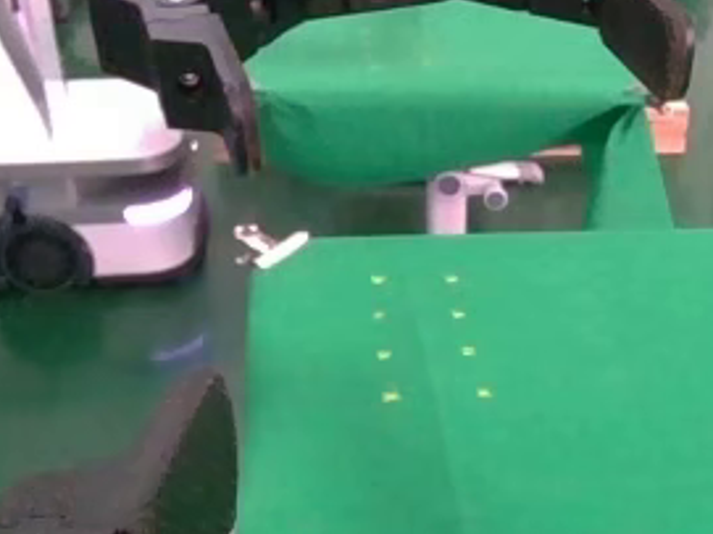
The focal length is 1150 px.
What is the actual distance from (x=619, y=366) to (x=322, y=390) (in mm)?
252

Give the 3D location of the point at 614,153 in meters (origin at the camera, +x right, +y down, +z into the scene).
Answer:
(0.354, -0.155, 1.544)

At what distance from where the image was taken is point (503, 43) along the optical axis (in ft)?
5.403

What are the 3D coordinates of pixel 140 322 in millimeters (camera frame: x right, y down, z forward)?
(-367, 99, 2077)

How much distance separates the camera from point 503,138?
1.528 m

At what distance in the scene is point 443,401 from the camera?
0.931 m

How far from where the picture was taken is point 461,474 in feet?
2.787

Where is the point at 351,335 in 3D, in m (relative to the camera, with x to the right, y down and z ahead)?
(-0.001, 0.061, 1.021)

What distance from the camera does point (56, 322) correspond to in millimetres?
2097

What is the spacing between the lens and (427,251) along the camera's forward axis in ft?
3.799

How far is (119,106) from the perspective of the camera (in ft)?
7.637

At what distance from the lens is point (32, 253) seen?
217.3 centimetres

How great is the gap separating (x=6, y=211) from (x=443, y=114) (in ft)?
3.129

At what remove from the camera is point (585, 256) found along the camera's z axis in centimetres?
112.8
